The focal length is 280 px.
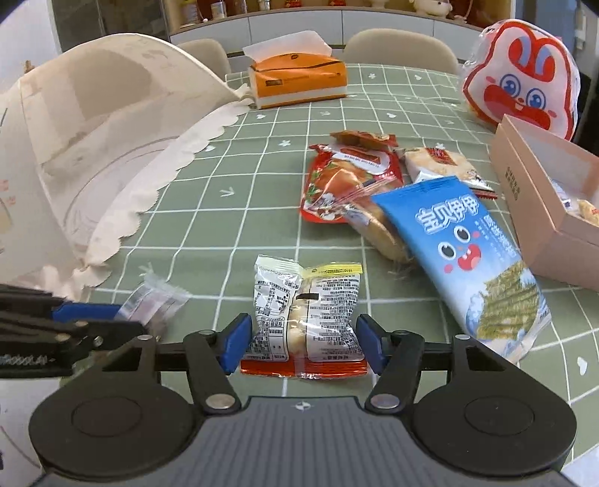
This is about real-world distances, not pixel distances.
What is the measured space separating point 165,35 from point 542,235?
160.8 cm

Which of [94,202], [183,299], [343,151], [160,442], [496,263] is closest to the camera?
[160,442]

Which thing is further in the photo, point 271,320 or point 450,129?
point 450,129

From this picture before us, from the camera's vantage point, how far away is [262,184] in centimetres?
27.0

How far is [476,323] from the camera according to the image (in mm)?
135

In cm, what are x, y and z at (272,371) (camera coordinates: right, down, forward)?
(-1.7, 6.6, 14.4)

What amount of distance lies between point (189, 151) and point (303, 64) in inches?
9.47

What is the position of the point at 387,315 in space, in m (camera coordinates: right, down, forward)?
(0.054, 0.040, 0.170)

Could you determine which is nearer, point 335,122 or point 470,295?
point 470,295

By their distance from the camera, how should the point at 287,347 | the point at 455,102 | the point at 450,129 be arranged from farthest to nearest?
the point at 455,102 → the point at 450,129 → the point at 287,347

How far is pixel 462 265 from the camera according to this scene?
15.6cm

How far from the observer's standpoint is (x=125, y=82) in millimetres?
346

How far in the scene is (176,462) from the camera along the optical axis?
3.6cm

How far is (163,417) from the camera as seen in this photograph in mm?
47

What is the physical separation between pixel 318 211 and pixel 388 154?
12.1 cm

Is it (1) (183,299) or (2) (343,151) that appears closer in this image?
(1) (183,299)

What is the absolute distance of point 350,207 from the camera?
0.696 ft

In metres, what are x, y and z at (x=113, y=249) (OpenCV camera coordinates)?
(-0.172, -0.003, 0.212)

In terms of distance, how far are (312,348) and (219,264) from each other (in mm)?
113

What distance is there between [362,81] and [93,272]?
1.814ft

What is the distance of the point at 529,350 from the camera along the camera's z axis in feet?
0.451

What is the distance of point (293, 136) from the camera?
338 mm

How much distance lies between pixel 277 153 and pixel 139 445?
1.018ft
